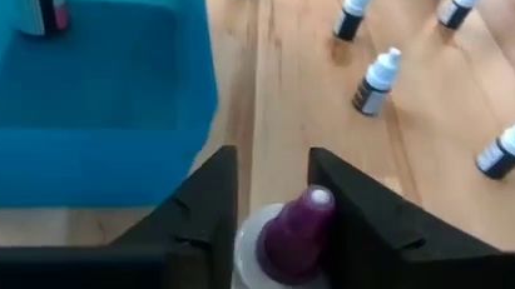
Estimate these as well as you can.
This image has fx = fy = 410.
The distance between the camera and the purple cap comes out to 8 cm.
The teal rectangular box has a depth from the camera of 22 cm.
